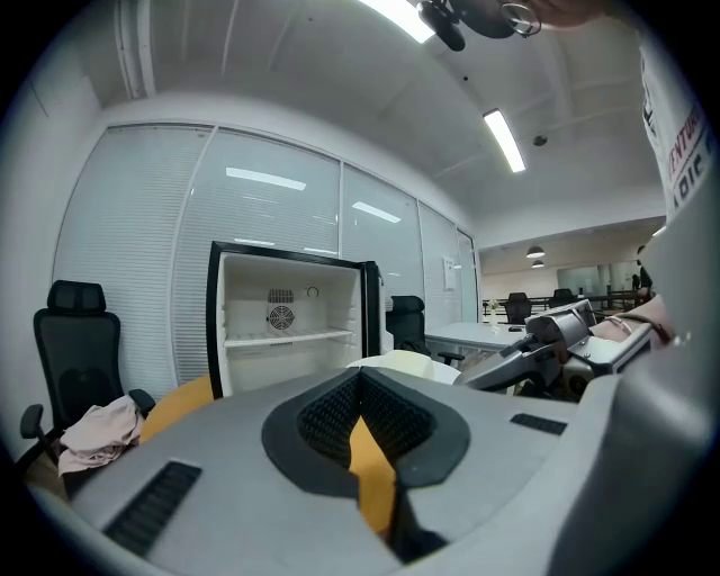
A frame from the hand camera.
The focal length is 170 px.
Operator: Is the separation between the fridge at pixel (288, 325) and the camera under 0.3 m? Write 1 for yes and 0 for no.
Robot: 0
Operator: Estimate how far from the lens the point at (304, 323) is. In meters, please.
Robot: 0.580
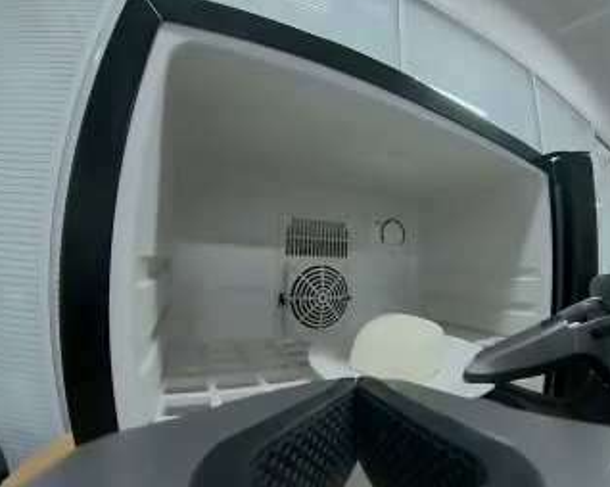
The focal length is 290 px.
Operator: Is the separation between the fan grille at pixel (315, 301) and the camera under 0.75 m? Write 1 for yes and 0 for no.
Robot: 1
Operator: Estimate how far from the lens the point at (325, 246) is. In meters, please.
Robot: 0.361
